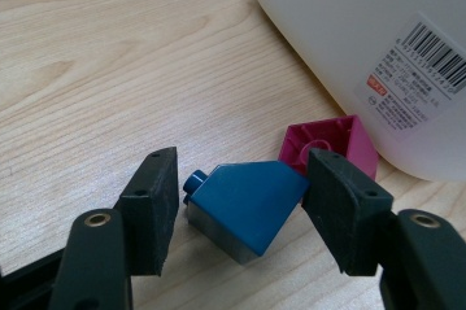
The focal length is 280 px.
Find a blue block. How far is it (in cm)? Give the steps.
Location: (244, 206)
Edges: (210, 174), (281, 227)
Size in pixels = sqrt((281 - 210)^2 + (227 - 174)^2) = 89 px
Physical size ≈ 2.6 cm
Distance from the camera = focal length * physical size / size in pixels = 280 * 2.6 / 89 = 8.2 cm
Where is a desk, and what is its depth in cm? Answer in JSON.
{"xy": [68, 70], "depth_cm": 14.4}
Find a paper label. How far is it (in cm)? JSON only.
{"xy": [431, 70], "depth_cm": 9.2}
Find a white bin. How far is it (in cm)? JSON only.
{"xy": [353, 57], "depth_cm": 11.8}
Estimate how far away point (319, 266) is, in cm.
11.6
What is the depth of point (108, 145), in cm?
12.9
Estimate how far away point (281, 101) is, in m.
0.150
